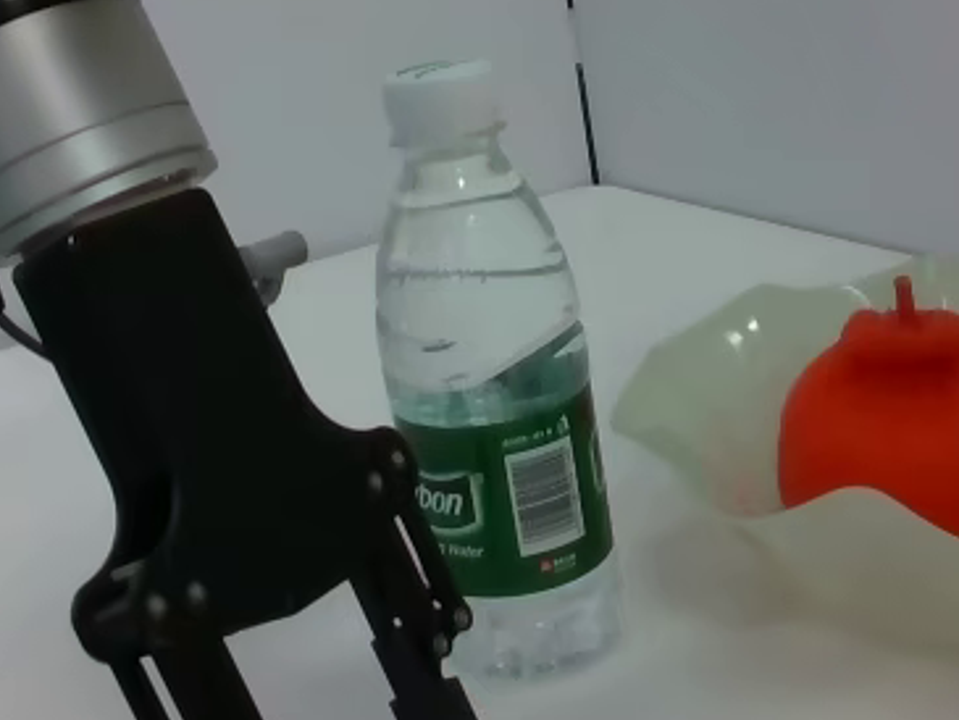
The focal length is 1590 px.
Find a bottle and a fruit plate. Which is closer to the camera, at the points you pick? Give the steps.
Bottle: at (482, 332), depth ≈ 43.6 cm
Fruit plate: at (702, 398), depth ≈ 54.1 cm
Depths: 43.6 < 54.1
Closer: bottle
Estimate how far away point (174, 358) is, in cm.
31.5
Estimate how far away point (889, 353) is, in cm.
49.0
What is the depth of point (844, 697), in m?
0.430
